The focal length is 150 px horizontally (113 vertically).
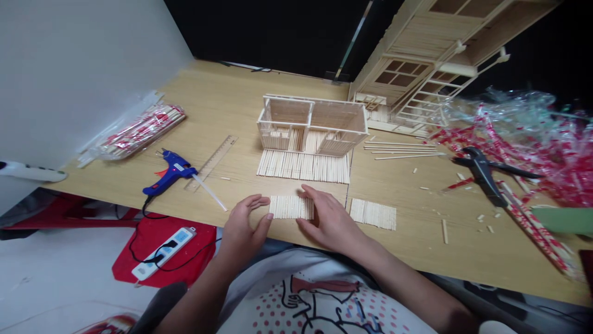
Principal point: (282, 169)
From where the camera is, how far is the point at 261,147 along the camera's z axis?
373 mm

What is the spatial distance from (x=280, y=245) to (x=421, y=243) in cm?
32.3

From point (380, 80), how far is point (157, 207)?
0.718m

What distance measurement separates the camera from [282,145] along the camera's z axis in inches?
13.87

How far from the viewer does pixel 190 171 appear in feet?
1.050

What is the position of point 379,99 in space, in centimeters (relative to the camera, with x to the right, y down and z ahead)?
(25.7, -24.5, 38.9)

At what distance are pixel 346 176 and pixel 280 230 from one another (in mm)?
212

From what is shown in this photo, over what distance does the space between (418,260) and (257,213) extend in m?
0.330

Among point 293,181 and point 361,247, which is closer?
point 361,247

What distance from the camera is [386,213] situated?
309 mm

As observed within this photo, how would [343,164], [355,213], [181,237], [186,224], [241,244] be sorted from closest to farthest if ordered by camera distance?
[241,244] < [355,213] < [343,164] < [181,237] < [186,224]

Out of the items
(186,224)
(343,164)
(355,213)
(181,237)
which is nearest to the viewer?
(355,213)

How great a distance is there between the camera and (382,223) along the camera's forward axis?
299mm

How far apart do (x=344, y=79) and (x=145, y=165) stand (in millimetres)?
662

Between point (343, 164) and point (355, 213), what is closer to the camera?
point (355, 213)

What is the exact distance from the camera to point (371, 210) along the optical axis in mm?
311

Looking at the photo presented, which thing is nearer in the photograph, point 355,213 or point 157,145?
point 355,213

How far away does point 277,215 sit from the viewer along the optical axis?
0.299m

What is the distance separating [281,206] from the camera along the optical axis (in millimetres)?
307

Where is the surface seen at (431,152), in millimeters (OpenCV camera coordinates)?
(395, -59, 389)

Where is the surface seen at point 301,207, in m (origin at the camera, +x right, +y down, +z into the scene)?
(0.038, 0.108, 0.306)

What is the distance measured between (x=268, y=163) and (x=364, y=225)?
0.881ft

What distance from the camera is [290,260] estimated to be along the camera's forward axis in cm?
32.6
